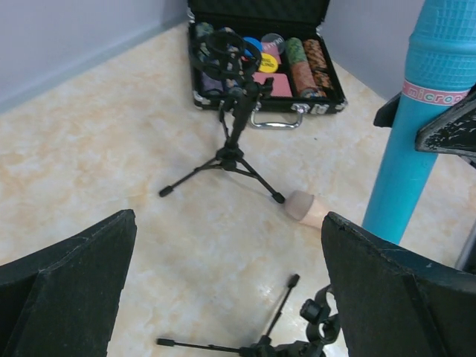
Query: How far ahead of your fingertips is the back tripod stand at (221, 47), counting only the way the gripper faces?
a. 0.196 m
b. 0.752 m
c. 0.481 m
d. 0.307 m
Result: d
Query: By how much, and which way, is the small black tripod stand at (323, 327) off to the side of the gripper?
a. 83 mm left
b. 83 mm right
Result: b
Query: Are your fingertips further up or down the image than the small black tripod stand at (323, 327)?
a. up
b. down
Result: a
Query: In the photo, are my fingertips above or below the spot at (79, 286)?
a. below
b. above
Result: b
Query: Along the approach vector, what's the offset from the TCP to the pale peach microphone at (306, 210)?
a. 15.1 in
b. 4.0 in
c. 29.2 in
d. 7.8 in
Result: d
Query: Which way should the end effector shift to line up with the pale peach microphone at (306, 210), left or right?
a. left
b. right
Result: b
